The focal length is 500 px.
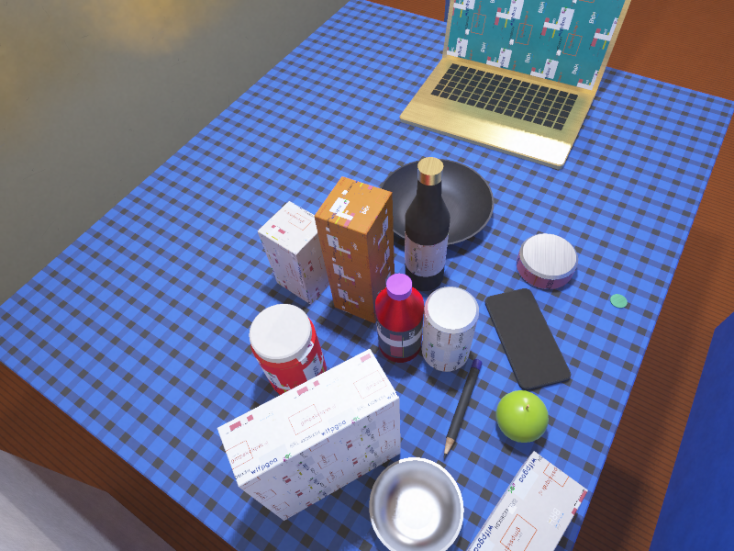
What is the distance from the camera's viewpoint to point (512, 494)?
535 mm

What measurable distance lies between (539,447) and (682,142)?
2.095 ft

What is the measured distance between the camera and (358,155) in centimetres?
94.0

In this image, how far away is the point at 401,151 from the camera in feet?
3.081

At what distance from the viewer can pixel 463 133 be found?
0.938m

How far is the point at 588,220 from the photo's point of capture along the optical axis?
822 millimetres

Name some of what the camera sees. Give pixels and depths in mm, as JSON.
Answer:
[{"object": "can", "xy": [547, 261], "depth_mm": 741}, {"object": "box", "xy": [357, 244], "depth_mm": 590}, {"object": "phone", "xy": [527, 340], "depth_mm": 702}, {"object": "bowl", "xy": [416, 506], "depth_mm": 597}]

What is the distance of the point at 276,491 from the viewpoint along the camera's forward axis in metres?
0.500

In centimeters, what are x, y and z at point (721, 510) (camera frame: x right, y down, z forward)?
(64.5, 42.7, 91.3)

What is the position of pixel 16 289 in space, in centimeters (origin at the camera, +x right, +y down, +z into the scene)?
(-56.7, 2.3, 81.1)

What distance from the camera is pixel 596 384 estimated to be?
66.9 cm

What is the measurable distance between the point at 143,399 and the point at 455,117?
72.8 centimetres

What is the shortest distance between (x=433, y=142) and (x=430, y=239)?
1.161 ft

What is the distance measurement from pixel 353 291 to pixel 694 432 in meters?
1.024

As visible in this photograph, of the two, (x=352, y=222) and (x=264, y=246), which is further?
(x=264, y=246)

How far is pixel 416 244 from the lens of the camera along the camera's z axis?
2.219 ft

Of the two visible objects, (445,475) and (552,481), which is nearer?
(552,481)
